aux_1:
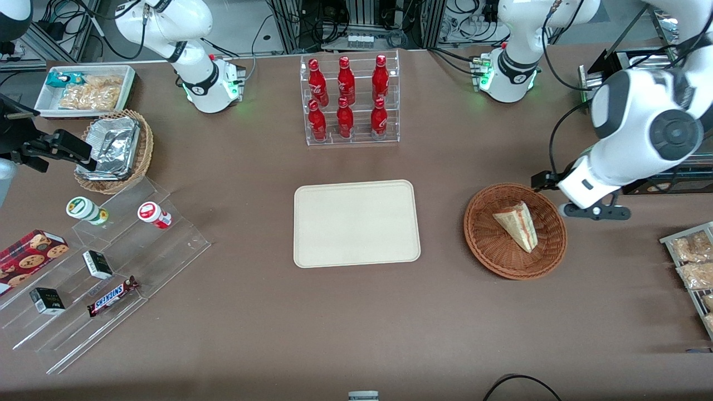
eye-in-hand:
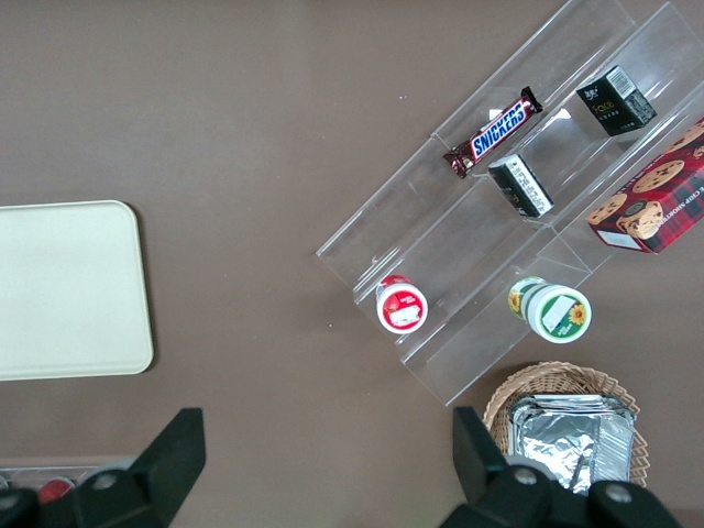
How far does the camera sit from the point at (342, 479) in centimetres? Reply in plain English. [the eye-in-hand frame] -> Relative to the camera, the point at (342, 479) sits at a depth of 65.7cm.
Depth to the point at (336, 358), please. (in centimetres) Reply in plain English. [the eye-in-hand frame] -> From where the picture was taken, the point at (336, 358) is about 63.1cm away.
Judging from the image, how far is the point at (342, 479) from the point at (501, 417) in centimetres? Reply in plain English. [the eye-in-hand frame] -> The real-world distance between the point at (342, 479) and the point at (501, 417) is approximately 25.2cm.
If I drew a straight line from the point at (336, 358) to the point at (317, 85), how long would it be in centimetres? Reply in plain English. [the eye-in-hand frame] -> The point at (336, 358) and the point at (317, 85) sit about 37.7cm from each other.
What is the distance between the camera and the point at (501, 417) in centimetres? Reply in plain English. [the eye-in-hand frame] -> The distance from the camera to the point at (501, 417) is 62.2cm.
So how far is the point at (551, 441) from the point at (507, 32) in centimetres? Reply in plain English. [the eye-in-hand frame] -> The 3D distance between the point at (551, 441) and the point at (507, 32) comes to 54.1cm.
